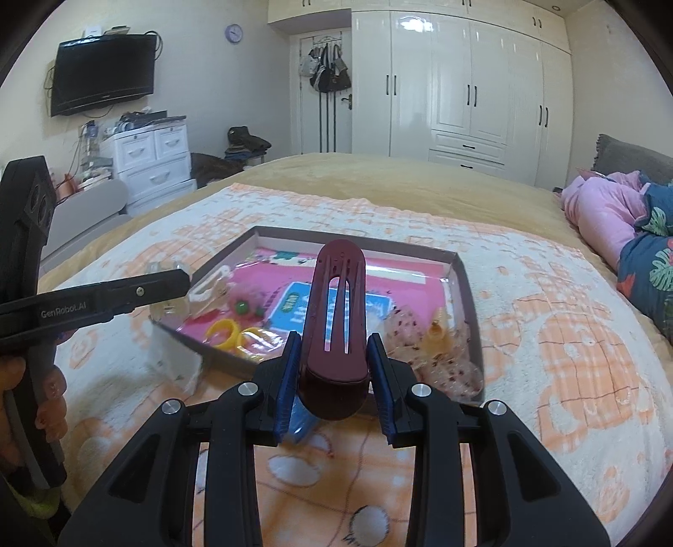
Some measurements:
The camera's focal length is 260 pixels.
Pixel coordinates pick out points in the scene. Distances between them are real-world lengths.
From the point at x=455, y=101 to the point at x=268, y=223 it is 8.0 ft.
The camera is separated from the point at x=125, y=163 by 3.1 ft.
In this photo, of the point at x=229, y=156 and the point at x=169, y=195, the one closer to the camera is the point at x=169, y=195.
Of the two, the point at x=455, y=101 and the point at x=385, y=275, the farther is the point at x=455, y=101.
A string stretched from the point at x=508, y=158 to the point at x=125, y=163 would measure 10.0 ft.
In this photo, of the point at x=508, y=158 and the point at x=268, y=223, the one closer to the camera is the point at x=268, y=223.
